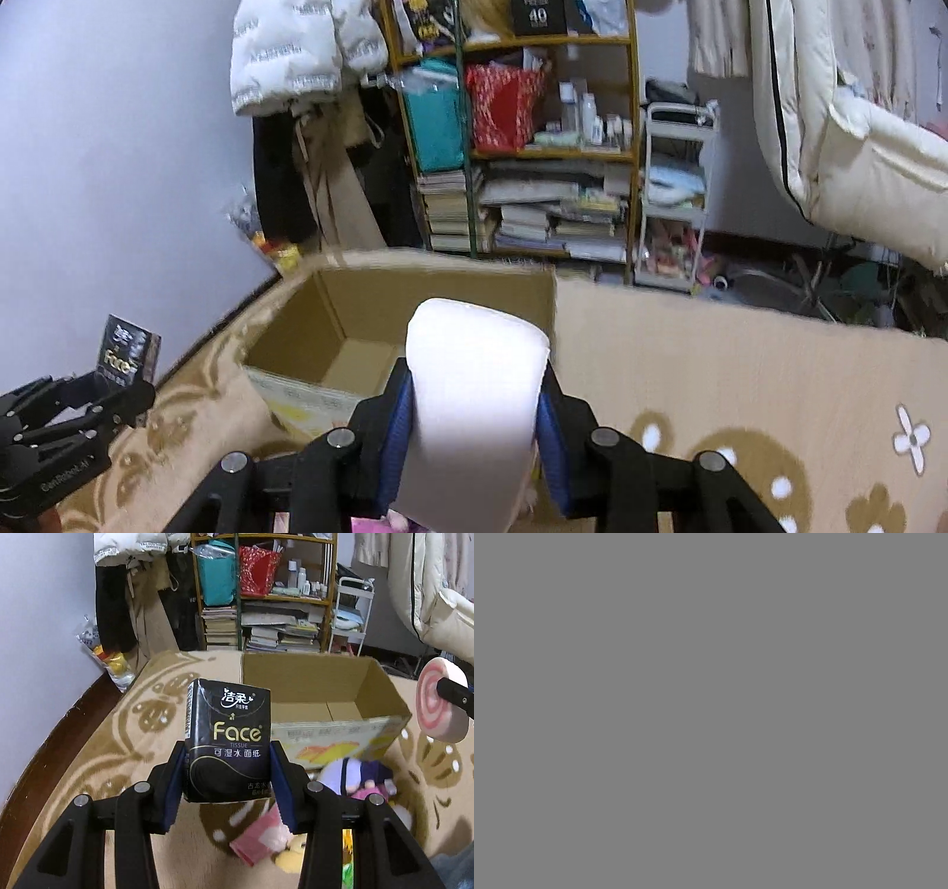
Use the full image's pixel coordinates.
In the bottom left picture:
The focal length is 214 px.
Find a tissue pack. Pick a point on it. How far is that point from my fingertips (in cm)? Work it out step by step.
Where the fingertips would meet: at (227, 747), depth ≈ 13.1 cm
Tissue pack: at (228, 739), depth ≈ 10.5 cm
Forward = object depth − fingertip depth = 10.5 − 13.1 = -2.6 cm
Right of the fingertips ≈ 0.0 cm
Down from the fingertips ≈ -1.1 cm
Distance = √(forward² + right² + down²) = √((-2.6)² + 0.0² + (-1.1)²) = 2.8 cm
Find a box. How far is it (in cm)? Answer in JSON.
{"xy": [321, 687], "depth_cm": 36.3}
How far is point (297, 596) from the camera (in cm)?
95.8
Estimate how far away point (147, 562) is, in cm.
82.7
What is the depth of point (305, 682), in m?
0.357
